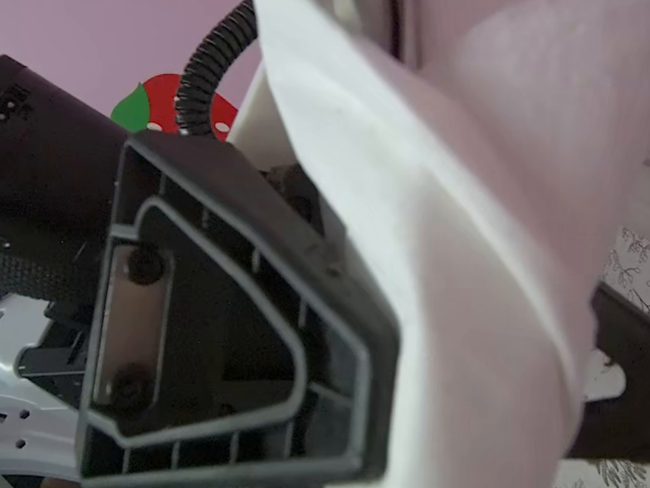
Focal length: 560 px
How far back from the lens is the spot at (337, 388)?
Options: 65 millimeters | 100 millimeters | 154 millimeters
65 millimeters
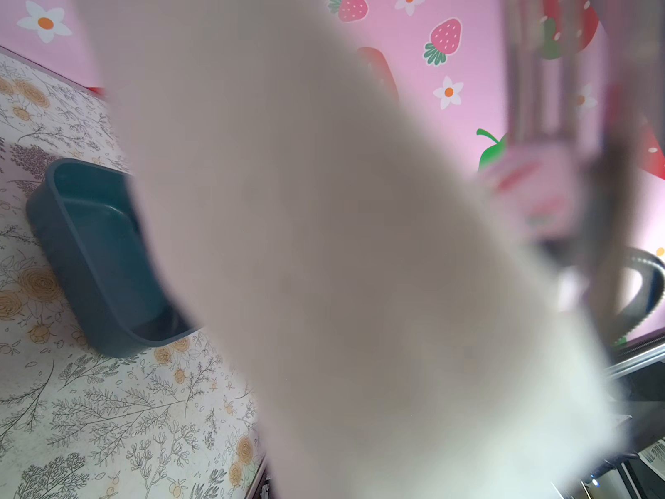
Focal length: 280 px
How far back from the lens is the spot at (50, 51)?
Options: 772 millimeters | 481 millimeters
481 millimeters
